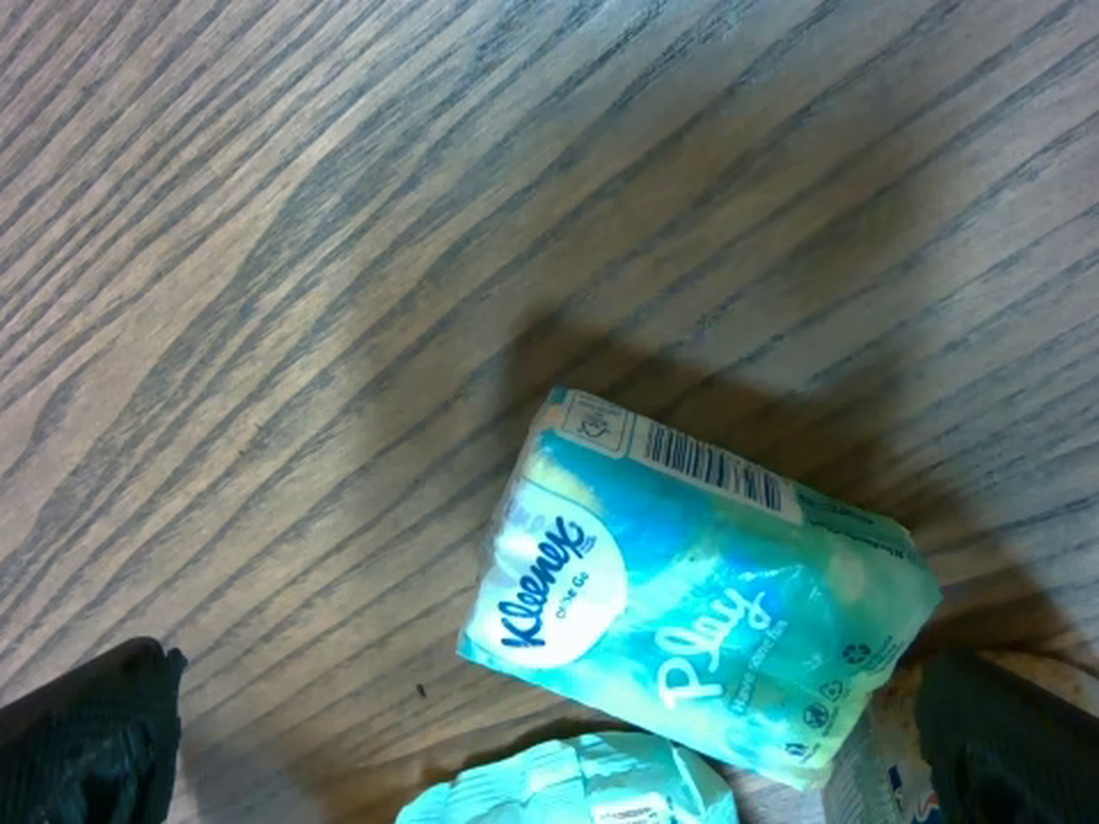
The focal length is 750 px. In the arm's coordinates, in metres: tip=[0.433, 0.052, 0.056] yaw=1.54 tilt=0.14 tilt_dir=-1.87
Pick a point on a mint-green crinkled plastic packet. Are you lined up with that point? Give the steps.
Mint-green crinkled plastic packet: at (701, 598)
Going straight down, the gripper lands at: (593, 537)
Error right in the image ≈ 0.019 m
Error up in the image ≈ -0.010 m
Image right, in the arm's axes = (cos(yaw), sin(yaw)) = (cos(1.54), sin(1.54)) = (0.031, 1.000)
Image up, in the arm's axes = (-sin(yaw), cos(yaw)) = (-1.000, 0.031)
Move = error right × image right + error up × image up = 0.019 × (0.031, 1.000) + (-0.010) × (-1.000, 0.031) = (0.011, 0.019) m
New position = tip + move = (0.433, 0.052) + (0.011, 0.019) = (0.444, 0.071) m
Length of the move = √(0.011² + 0.019²) = 0.022 m
Lined up (within 0.02 m)? 0.022 ≥ 0.02, so no
